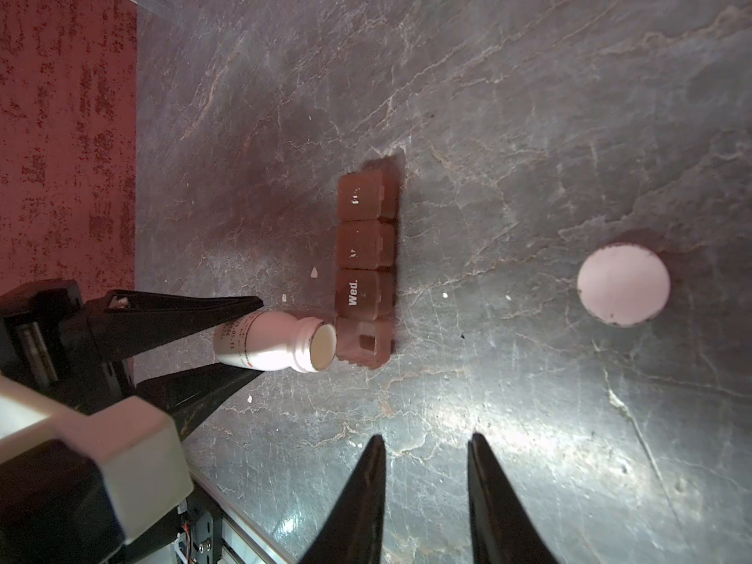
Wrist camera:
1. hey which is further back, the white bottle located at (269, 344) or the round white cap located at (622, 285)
The white bottle is farther.
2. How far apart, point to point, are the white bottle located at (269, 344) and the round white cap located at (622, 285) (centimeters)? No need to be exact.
My estimate is 18cm.
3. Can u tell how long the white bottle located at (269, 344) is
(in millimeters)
Somewhere around 74mm.
